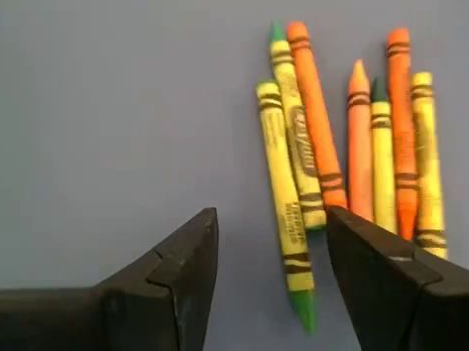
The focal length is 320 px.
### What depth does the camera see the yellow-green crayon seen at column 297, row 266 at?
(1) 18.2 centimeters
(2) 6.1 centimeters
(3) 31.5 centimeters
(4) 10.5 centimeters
4

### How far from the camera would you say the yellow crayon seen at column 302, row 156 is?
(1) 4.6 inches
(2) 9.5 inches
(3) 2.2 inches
1

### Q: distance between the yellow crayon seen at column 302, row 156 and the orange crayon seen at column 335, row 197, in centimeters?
1.9 centimeters

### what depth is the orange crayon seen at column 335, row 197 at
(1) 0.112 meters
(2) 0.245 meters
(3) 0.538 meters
1

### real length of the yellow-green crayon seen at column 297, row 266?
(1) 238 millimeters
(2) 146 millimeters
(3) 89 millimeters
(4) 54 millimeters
3

